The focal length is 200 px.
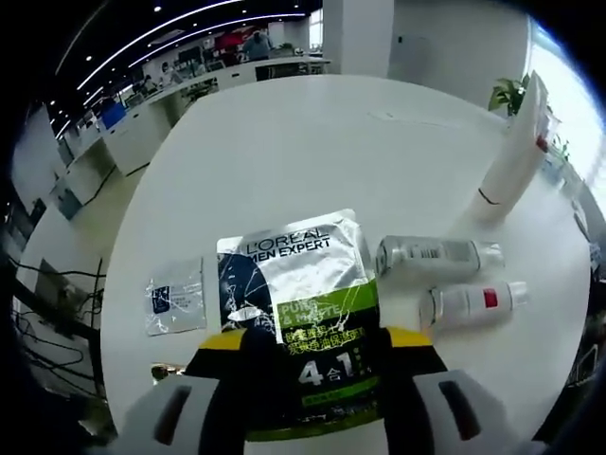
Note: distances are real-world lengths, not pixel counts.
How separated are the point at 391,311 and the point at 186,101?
11.725ft

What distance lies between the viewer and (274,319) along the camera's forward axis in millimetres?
121

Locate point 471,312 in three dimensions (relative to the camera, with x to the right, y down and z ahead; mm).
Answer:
(108, 49, 97)

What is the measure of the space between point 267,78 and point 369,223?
3.270 metres

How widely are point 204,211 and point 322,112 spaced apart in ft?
0.955

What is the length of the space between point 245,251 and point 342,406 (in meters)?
0.132

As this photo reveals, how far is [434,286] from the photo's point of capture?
116 millimetres

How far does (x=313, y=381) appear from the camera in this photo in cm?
9.6

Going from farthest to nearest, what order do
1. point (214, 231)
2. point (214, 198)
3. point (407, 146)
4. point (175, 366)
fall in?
1. point (407, 146)
2. point (214, 198)
3. point (214, 231)
4. point (175, 366)

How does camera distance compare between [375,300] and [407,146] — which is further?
[407,146]

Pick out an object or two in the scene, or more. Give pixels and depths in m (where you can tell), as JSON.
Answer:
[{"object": "white round table", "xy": [303, 142], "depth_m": 0.254}, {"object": "tall white tube", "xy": [511, 156]}, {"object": "red label", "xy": [490, 298]}, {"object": "small clear sachet", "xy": [175, 296]}]

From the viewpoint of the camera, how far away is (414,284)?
125 mm

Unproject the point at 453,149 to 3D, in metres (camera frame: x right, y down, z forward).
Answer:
(0.257, -0.165, 0.269)

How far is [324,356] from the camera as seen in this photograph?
0.343ft

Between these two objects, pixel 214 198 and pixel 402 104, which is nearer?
pixel 214 198

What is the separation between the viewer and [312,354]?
10.5 cm

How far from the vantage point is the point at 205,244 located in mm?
162

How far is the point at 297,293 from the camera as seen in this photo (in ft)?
0.435
